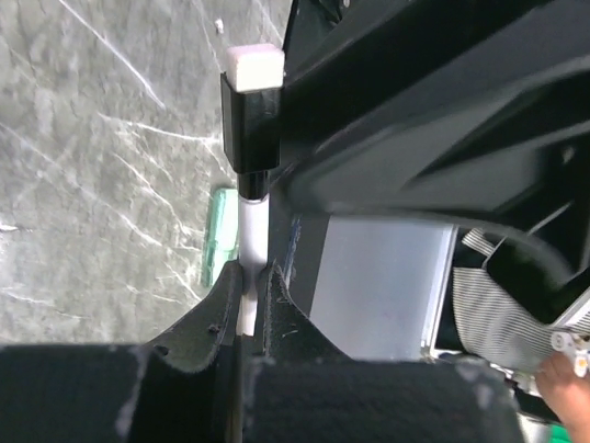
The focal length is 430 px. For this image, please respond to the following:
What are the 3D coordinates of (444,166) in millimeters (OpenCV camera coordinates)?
(38, -14, 110)

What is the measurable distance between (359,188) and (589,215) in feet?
0.26

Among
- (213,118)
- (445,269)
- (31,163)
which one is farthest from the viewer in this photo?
(445,269)

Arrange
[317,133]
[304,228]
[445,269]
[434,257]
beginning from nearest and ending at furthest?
[317,133], [304,228], [434,257], [445,269]

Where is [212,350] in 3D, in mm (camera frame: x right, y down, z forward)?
(-15, 23, 75)

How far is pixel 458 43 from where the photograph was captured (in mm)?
135

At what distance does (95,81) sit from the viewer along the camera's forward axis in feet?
0.83

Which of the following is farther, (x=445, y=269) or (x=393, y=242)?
(x=445, y=269)

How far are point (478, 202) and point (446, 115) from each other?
39 millimetres

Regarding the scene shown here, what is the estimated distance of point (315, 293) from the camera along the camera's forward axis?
1.551 ft

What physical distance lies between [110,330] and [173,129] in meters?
0.15

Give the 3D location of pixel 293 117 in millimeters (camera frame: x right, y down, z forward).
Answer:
(-1, -31, 127)

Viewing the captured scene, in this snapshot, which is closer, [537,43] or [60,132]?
[537,43]

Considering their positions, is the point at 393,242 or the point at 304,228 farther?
the point at 393,242

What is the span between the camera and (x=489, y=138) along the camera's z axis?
110mm

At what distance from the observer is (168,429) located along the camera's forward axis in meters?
0.04

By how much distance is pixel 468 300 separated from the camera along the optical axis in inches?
39.58

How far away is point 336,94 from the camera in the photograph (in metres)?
0.13

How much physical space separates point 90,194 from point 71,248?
3.5cm

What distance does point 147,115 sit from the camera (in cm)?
28.5

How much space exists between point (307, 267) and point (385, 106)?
358 mm

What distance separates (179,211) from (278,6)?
199 millimetres

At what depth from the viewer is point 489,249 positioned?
950mm
